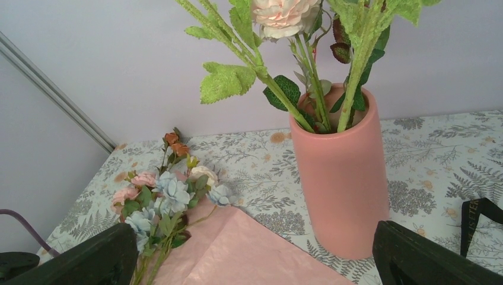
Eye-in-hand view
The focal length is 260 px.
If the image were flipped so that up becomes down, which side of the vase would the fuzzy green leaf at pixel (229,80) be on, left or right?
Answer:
Left.
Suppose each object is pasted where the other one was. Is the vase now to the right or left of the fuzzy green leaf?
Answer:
Left.
